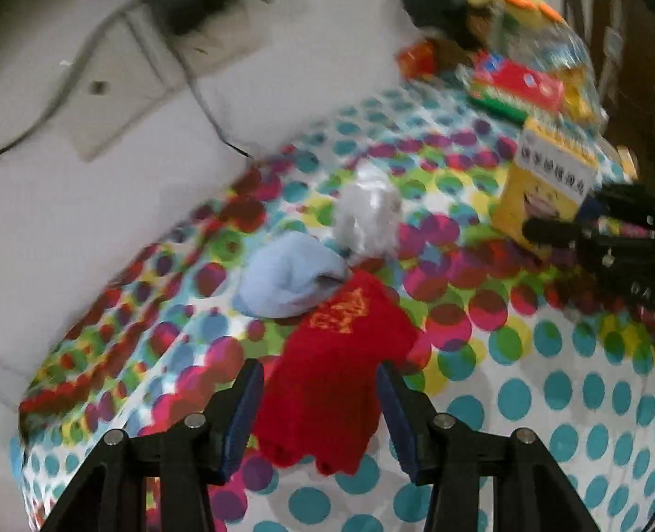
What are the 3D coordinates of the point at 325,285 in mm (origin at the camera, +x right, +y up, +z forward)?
(-1, -10, 148)

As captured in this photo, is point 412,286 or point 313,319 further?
point 412,286

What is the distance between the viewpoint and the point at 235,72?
198 millimetres

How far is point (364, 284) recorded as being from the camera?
0.14 meters

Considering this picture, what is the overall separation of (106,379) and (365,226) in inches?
9.73

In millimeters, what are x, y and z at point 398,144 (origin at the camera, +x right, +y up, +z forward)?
(68, 119, 255)

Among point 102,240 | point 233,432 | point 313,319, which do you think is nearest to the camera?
point 233,432

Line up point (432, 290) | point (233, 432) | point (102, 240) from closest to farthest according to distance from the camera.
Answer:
1. point (233, 432)
2. point (432, 290)
3. point (102, 240)

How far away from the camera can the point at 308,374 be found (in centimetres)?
12.0

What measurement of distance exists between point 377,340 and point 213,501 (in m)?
0.15

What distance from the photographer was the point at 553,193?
0.13 m

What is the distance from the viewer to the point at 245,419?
79 mm

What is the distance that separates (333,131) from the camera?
0.911 feet

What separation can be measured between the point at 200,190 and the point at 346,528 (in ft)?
0.95

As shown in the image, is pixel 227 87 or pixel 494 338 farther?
pixel 227 87

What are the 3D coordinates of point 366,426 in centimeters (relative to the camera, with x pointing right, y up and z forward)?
(1.9, -7.6, 12.0)

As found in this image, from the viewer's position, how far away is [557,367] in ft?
0.42

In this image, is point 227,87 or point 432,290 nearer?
point 432,290

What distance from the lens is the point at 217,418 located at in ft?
0.24

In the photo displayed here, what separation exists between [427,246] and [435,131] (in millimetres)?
149

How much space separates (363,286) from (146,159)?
0.20 metres

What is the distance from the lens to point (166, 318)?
20.0 cm

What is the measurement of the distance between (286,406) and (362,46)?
13.79 inches
